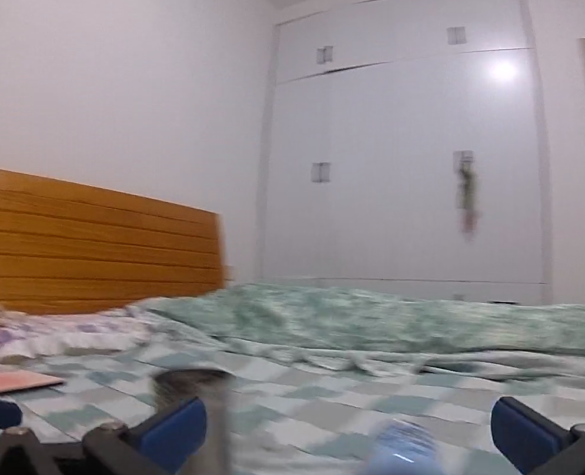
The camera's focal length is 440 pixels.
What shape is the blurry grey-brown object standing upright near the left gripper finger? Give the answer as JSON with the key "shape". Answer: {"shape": "cylinder"}
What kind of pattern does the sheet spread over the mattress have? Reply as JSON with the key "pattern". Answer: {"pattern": "checked"}
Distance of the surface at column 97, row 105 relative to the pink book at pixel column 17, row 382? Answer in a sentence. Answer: I'd say 1.40 m.
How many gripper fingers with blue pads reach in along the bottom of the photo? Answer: Two fingers
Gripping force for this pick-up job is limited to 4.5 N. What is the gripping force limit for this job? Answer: 4.5 N
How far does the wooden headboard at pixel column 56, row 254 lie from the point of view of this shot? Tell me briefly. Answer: Maybe 1.49 m.
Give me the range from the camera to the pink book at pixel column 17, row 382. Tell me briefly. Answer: About 0.73 m.
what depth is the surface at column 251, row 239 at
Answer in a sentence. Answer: I'd say 2.73 m.
